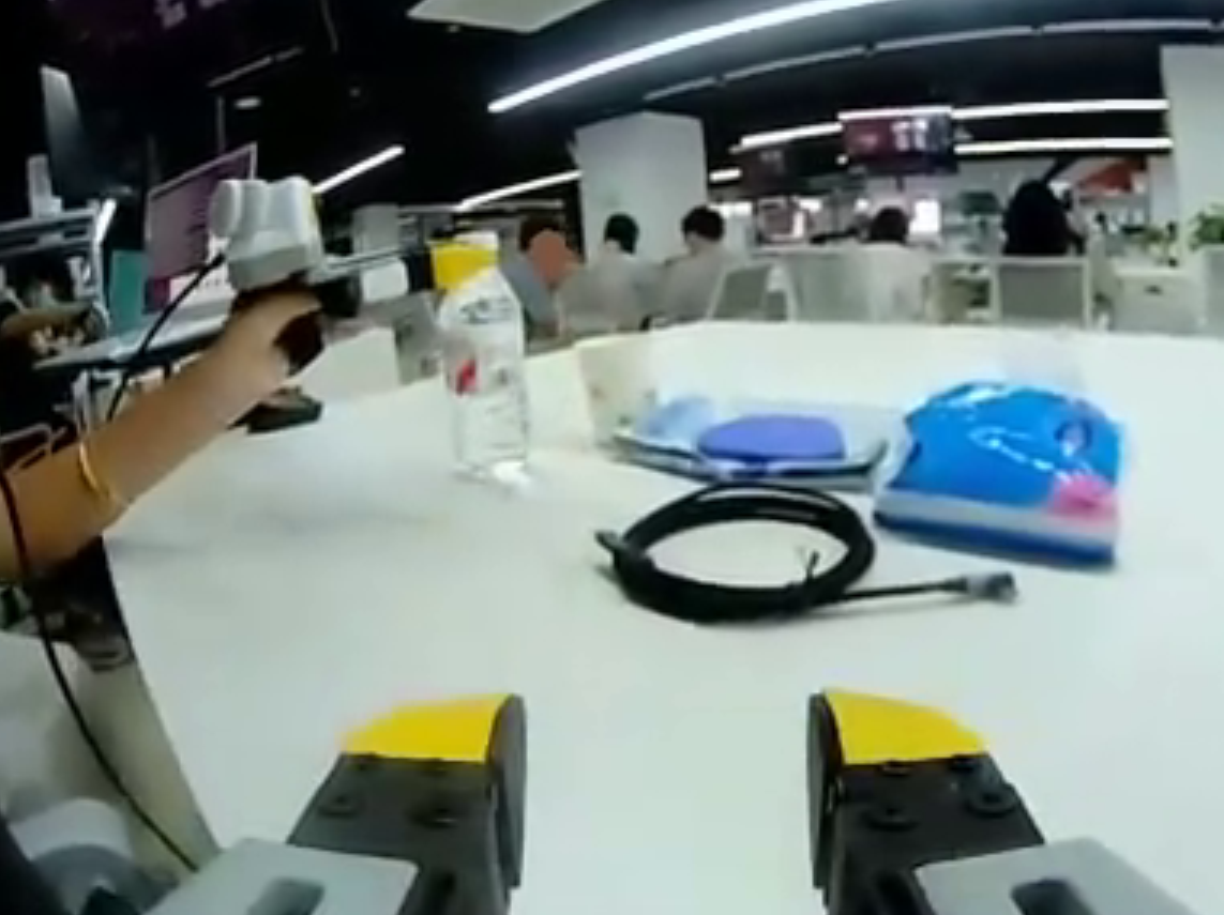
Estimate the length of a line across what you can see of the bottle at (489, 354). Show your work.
Real span ≈ 5.9 cm
Endpoints: (441, 359), (525, 351)
Span in pixels = √((525 - 441)² + (359 - 351)²) = 84 px
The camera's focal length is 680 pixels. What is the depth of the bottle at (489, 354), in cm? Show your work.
Distance = focal length · real span / span in pixels = 680 · 5.9 / 84 = 47.8 cm
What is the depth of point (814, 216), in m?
4.248
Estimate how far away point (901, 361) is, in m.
0.820
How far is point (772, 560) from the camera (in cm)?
32.4
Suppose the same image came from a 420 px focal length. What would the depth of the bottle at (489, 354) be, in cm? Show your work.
Distance = focal length · real span / span in pixels = 420 · 5.9 / 84 = 29.5 cm
